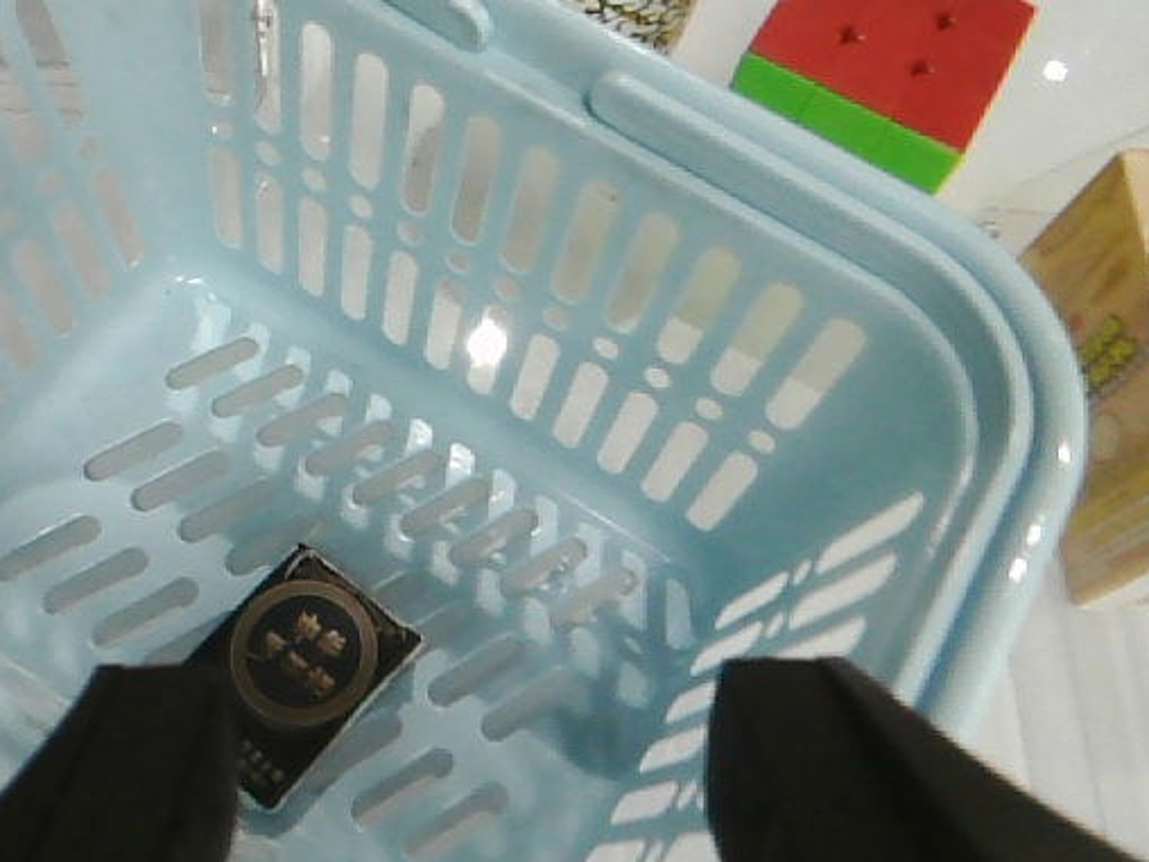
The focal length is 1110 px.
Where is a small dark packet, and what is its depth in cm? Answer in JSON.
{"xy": [306, 661], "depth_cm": 36.7}
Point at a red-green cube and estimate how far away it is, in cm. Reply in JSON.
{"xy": [883, 44], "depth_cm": 42.1}
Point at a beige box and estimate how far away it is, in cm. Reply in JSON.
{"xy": [1120, 360], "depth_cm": 40.5}
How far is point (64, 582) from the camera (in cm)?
39.3
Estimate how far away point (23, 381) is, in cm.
40.2
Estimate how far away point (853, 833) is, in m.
0.086
